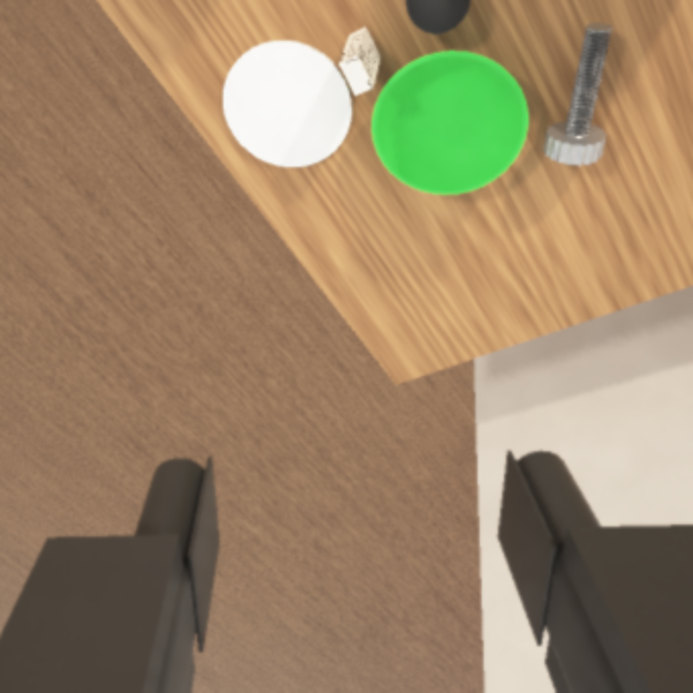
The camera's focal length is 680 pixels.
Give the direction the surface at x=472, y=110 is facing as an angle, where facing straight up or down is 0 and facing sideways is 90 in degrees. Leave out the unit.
0
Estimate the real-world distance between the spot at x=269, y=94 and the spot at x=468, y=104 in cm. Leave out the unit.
14.2
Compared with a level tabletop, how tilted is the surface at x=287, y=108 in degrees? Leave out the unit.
0
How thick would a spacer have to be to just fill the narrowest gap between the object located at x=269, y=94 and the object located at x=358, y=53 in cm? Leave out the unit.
1.7
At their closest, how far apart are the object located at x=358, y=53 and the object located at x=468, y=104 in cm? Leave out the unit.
1.0
